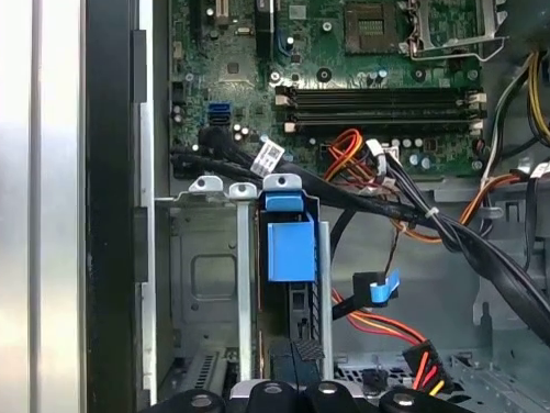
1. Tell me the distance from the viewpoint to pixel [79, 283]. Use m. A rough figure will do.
0.35 m
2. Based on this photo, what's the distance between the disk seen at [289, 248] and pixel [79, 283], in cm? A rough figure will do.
23 cm
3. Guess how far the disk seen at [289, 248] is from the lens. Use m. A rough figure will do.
0.20 m
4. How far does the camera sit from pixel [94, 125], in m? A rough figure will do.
0.18 m
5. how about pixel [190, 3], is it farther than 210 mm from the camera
yep
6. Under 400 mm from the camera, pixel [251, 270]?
yep
